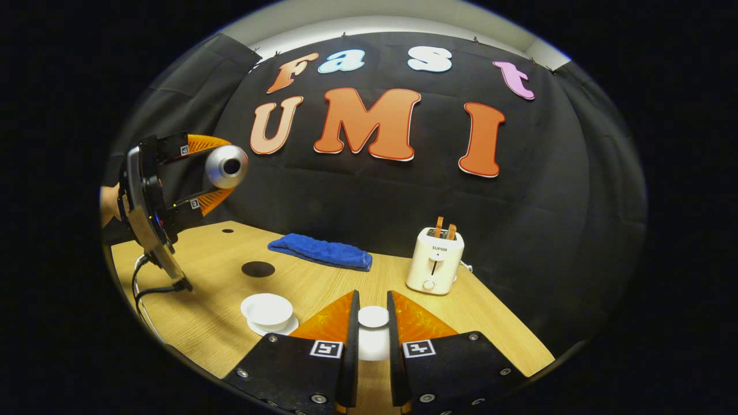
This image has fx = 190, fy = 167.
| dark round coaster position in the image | (258, 268) |
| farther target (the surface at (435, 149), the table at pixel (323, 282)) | The surface at (435, 149) |
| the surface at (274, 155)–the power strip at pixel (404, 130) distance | No power strip in view |
